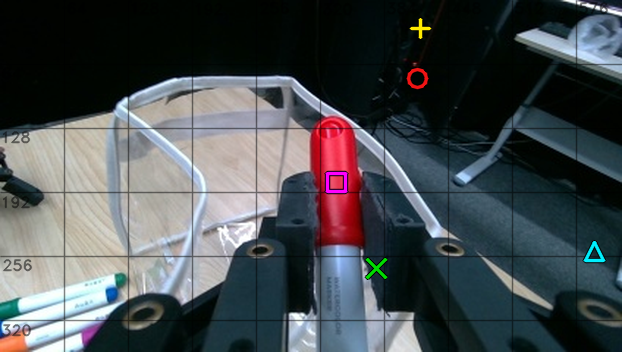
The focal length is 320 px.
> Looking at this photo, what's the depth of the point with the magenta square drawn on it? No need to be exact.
about 0.1 m
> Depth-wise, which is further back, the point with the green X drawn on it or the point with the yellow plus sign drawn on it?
the point with the yellow plus sign drawn on it
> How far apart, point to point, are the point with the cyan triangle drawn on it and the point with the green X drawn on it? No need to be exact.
about 1.9 m
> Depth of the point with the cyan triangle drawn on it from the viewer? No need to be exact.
about 1.5 m
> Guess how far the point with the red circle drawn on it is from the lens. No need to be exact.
about 2.0 m
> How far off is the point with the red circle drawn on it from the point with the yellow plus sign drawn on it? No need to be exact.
about 0.3 m
